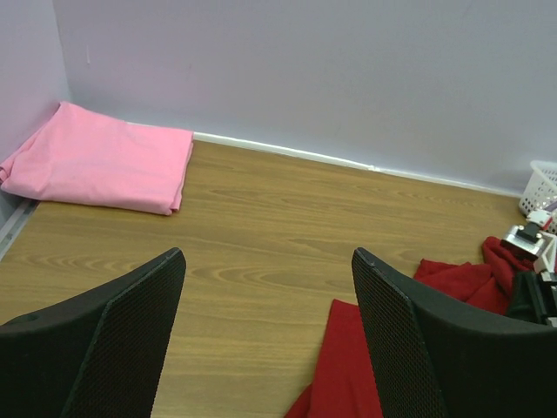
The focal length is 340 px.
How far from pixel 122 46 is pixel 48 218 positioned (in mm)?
320

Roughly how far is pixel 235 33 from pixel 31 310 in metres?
0.49

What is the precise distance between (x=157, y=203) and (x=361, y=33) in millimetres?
438

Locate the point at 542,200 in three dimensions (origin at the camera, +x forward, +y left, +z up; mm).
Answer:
(705, -548, 26)

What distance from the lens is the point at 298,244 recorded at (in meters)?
0.53

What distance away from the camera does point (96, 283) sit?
1.329ft

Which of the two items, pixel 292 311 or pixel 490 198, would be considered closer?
pixel 292 311

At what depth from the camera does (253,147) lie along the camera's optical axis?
693 mm

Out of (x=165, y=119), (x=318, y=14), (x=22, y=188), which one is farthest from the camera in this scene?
(x=165, y=119)

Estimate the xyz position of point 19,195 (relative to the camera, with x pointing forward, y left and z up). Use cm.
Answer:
(46.2, 35.8, 2.4)

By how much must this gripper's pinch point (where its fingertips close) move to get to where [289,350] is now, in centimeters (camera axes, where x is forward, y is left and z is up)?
(25.4, -1.7, -14.4)

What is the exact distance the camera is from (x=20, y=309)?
363mm

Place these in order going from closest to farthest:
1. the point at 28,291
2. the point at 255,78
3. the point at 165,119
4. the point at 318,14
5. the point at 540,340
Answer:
the point at 540,340 → the point at 28,291 → the point at 318,14 → the point at 255,78 → the point at 165,119

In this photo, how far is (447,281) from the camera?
53.3 cm

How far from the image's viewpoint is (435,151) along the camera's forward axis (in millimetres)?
749

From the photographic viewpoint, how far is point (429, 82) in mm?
637

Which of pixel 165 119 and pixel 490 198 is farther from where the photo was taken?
pixel 490 198

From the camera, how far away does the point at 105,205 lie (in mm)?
486

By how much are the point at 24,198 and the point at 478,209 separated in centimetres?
83.9

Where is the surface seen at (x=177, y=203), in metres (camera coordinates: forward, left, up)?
(0.511, 0.156, 0.015)

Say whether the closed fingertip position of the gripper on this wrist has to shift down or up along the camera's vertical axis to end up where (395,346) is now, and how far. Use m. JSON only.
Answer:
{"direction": "down", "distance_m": 0.019}

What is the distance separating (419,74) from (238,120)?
1.159 ft

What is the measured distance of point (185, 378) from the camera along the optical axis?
0.35 m

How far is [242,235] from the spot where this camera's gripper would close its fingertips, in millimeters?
370

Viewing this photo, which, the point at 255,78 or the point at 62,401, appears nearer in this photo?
the point at 62,401

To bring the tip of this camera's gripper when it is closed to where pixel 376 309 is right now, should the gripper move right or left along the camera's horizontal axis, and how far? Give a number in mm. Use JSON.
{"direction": "right", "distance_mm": 39}

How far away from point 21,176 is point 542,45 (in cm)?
86.5
